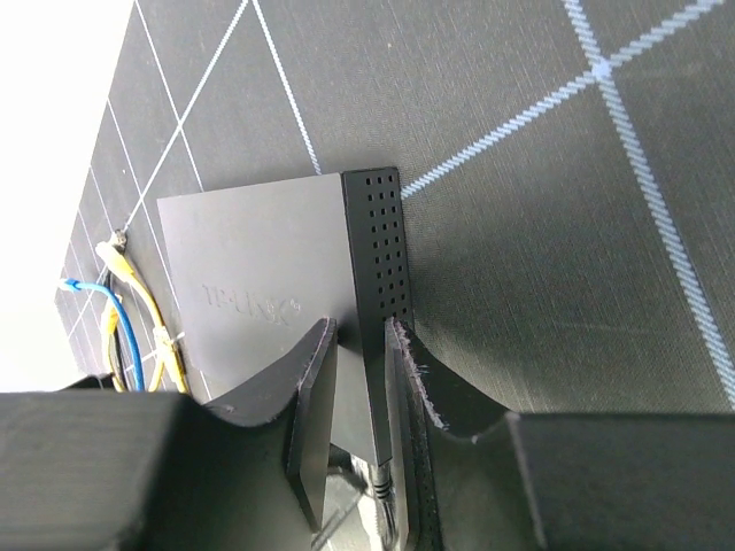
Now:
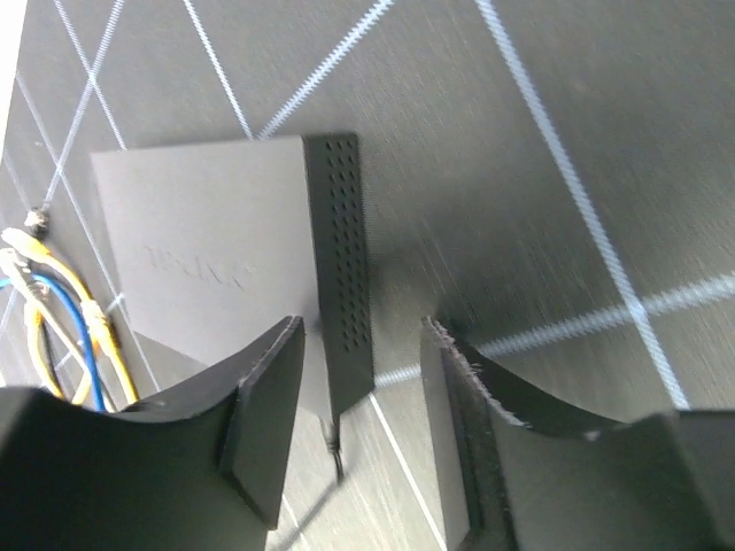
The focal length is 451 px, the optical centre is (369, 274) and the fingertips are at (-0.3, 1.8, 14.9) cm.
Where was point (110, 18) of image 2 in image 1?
[204, 77]
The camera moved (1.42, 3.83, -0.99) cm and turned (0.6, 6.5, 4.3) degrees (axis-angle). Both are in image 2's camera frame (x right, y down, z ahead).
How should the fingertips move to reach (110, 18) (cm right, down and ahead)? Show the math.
Match in image 1: (204, 77)
Lens distortion: small
Corrected for the turn = (204, 77) rotated by (-0.6, -6.5, -4.3) degrees = (129, 88)
Shift in y = 88 - 18 = 70 px
Pixels from centre = 88 - 274 = -186 px
Depth = (focal length * move down - pixels from centre * move ahead) / shift = (451 * 3.83 - (-186) * (-0.99)) / 70 = (1727.33 - 184.14) / 70 = 1543.19 / 70 = 22.0 cm
Right of the camera ≈ -12.7 cm
Down from the camera ≈ -12.6 cm
From the fingertips = (right, down, depth) - fingertips = (-12.7, -12.6, 22.0) - (-0.3, 1.8, 14.9) = (-12.4, -14.4, 7.1) cm
Between the fingers? no
